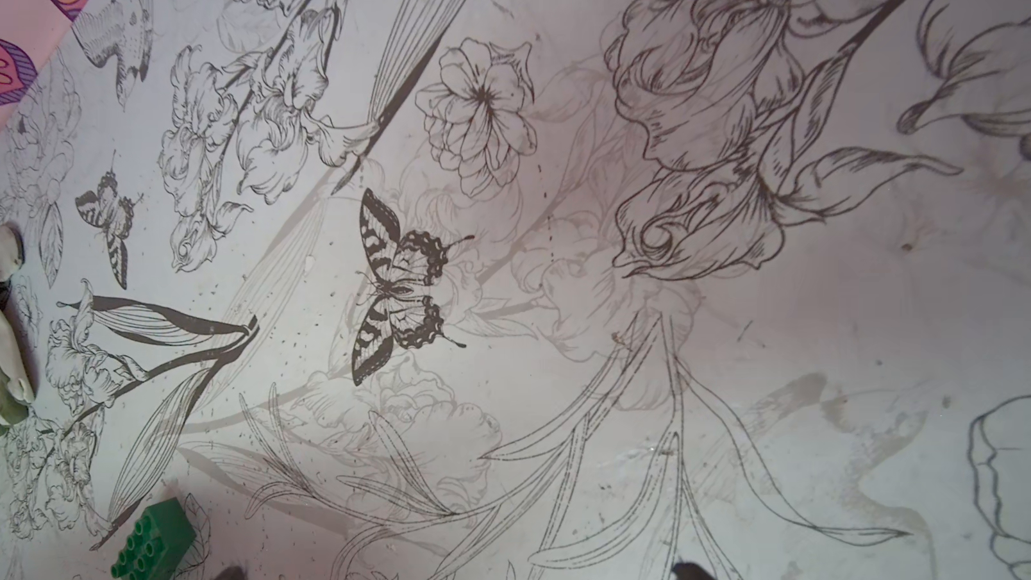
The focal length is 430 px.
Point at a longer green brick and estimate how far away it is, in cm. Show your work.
Location: (154, 549)
Opposite edges: (128, 536), (178, 565)
Span in pixels = √((178 − 128)² + (565 − 536)²) = 58 px
Physical span ≈ 3.6 cm
Depth = focal length × physical span ÷ span in pixels = 430 × 3.6 ÷ 58 = 26.7 cm
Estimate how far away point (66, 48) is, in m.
0.346
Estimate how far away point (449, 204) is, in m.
0.196
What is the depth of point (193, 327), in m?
0.285
